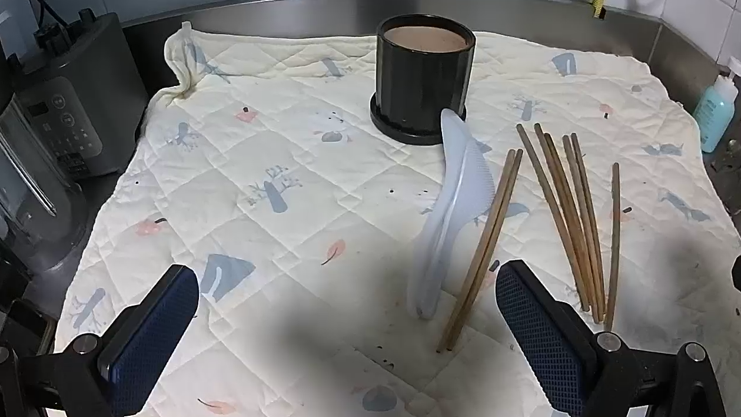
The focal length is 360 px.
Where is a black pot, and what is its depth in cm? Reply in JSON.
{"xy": [425, 54], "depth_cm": 32.0}
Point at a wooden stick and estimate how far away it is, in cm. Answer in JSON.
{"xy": [527, 142], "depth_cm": 38.1}
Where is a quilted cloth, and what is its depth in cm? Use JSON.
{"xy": [301, 394], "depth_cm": 21.0}
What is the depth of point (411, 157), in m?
0.375
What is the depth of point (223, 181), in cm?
35.6
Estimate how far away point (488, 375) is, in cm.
21.1
